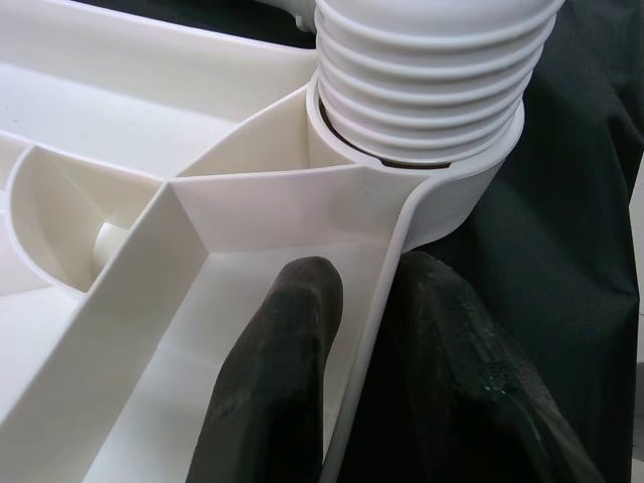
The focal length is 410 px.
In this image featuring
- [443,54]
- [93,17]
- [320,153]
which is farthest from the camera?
[93,17]

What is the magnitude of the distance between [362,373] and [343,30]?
6.3cm

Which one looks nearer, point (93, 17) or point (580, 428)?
point (580, 428)

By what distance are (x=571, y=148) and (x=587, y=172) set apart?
0.037 feet

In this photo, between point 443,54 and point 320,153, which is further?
point 320,153

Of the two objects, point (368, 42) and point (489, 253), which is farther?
point (489, 253)

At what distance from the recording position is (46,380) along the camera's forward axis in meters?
0.09

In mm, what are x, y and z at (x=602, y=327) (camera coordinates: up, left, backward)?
(-24, -77, -112)

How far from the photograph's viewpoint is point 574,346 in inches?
4.33

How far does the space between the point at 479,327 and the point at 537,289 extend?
6.7 cm

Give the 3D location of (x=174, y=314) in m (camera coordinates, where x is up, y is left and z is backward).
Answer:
(-0.024, 0.047, -0.129)

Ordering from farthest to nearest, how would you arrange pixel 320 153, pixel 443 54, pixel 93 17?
1. pixel 93 17
2. pixel 320 153
3. pixel 443 54

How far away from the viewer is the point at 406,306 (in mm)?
81

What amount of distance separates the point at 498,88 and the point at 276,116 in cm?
6.8

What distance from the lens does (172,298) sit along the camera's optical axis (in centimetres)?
12.7

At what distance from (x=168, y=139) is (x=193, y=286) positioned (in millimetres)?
70

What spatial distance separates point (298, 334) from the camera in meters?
0.06

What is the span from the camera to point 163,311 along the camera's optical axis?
12.4cm

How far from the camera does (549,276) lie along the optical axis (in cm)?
12.2

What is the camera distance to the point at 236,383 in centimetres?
6.0

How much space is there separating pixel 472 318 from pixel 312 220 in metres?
0.06

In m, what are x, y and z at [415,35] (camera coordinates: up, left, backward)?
(0.036, -0.016, -0.072)

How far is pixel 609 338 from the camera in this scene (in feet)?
0.36
